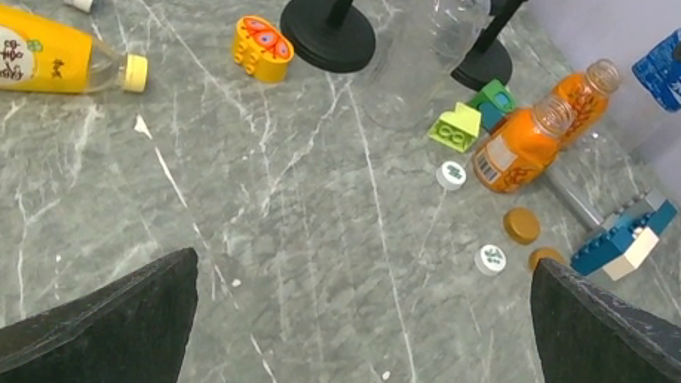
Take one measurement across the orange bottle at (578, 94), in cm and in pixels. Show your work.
Real size ≈ 6.2 cm
Edges: (565, 78), (599, 119)
Size in the image = sqrt((599 - 565)^2 + (119 - 78)^2) = 53 px
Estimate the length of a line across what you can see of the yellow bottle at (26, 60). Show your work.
Real size ≈ 5.9 cm
Edges: (23, 91), (32, 15)
Size in the image = sqrt((32 - 23)^2 + (91 - 15)^2) = 77 px
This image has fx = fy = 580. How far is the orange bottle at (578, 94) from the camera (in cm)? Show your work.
Depth = focal length * real size / size in the image = 580 * 6.2 / 53 = 67.8 cm
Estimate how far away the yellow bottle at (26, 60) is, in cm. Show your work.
Depth = focal length * real size / size in the image = 580 * 5.9 / 77 = 44.4 cm
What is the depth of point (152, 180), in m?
0.476
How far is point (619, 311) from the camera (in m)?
0.103
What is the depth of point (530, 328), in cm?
56.1
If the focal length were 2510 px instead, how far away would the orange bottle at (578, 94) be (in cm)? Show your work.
Depth = focal length * real size / size in the image = 2510 * 6.2 / 53 = 293.6 cm
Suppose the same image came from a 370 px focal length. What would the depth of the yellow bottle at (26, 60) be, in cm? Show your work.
Depth = focal length * real size / size in the image = 370 * 5.9 / 77 = 28.4 cm
